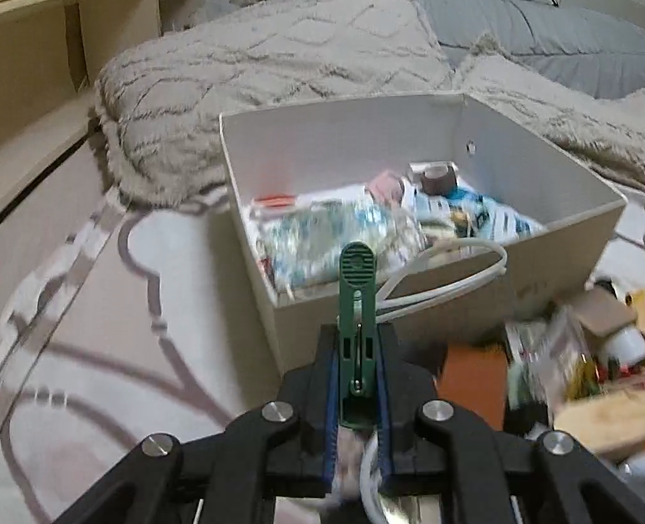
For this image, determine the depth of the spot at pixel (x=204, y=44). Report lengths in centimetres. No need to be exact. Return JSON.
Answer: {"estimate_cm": 53}
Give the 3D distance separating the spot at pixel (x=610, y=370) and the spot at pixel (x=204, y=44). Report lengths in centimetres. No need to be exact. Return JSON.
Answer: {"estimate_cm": 66}
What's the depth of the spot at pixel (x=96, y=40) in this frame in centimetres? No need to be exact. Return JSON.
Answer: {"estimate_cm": 77}
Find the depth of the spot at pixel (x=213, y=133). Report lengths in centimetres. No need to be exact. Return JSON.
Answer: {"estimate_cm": 45}
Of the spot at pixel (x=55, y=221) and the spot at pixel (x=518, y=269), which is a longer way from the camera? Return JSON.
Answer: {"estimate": "spot at pixel (x=55, y=221)"}
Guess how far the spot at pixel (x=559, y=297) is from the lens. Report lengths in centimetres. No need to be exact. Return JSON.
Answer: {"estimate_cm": 29}
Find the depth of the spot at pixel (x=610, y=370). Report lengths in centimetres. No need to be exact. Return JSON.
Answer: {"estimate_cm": 21}
